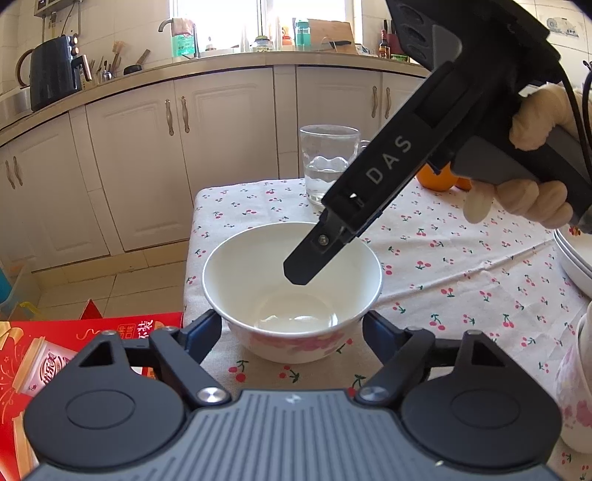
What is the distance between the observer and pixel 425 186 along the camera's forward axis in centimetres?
41.8

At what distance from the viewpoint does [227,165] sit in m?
1.025

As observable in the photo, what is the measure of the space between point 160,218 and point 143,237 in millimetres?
124

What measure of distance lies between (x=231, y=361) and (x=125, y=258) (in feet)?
3.879

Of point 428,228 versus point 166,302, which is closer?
point 428,228

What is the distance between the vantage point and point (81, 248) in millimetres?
1006

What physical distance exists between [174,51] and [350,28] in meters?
0.987

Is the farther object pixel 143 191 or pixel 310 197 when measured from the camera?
pixel 143 191

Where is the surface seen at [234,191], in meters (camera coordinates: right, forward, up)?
(-0.089, 0.407, 0.087)

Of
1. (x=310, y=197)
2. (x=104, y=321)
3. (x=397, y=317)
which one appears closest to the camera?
(x=397, y=317)

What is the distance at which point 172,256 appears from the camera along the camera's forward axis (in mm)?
1160

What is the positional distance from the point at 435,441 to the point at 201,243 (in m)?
0.282

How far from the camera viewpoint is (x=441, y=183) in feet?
1.293

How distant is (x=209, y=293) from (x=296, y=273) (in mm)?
49

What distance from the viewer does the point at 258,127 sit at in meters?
0.974

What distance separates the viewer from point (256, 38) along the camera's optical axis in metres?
1.090

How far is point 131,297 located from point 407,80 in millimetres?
1528

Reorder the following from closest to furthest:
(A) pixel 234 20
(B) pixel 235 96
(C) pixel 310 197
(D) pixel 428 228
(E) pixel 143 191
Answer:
1. (D) pixel 428 228
2. (C) pixel 310 197
3. (B) pixel 235 96
4. (E) pixel 143 191
5. (A) pixel 234 20

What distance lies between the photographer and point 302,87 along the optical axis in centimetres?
92.6

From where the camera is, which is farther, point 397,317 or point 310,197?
point 310,197

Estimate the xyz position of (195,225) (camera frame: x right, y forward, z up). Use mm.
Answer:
(-119, 324, 29)

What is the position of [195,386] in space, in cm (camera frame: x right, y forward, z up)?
(-2.5, 6.1, -3.5)

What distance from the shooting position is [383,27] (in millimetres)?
1198
